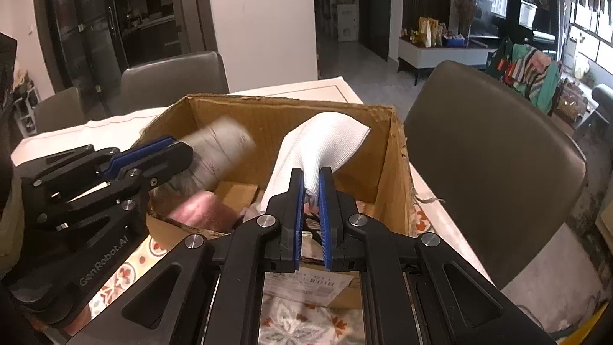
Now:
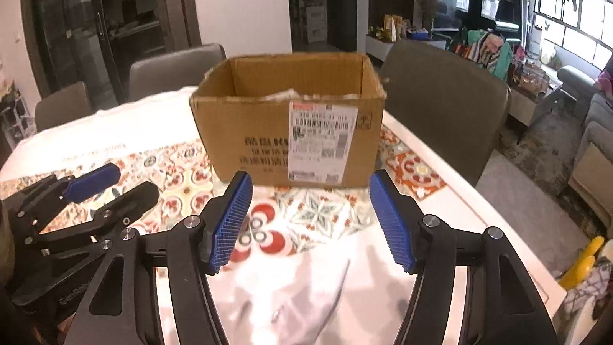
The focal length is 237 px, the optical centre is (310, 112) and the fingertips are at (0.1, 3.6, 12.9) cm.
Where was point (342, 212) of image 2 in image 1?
[321, 341]
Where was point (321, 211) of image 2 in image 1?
[292, 335]
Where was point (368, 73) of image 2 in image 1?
[397, 144]
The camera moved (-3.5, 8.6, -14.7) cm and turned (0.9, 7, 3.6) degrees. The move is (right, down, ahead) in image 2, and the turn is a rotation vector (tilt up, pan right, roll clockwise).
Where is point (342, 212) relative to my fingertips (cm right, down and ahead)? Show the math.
In image 1: (321, 341)
Lens distortion: too large to triangulate
Depth ≈ 28.6 cm
Right of the camera ≈ 4.2 cm
Down from the camera ≈ 13.0 cm
From the fingertips = (right, down, depth) - fingertips = (4.2, 13.0, 28.6) - (0.1, 3.6, 12.9) = (4.1, 9.4, 15.7) cm
Between the fingers? no
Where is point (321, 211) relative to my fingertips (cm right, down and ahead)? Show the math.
In image 1: (292, 335)
Lens distortion: too large to triangulate
Depth ≈ 29.1 cm
Right of the camera ≈ 1.4 cm
Down from the camera ≈ 13.0 cm
From the fingertips = (right, down, depth) - fingertips = (1.4, 13.0, 29.1) - (0.1, 3.6, 12.9) = (1.3, 9.4, 16.2) cm
Between the fingers? no
